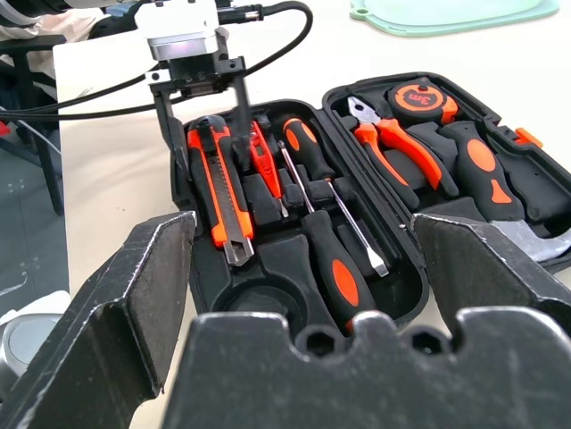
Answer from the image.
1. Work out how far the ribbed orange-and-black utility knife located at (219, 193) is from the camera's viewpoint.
10.7 inches
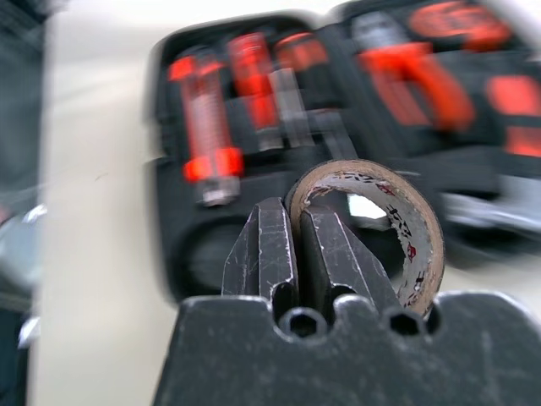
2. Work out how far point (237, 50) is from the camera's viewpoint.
10.8 inches
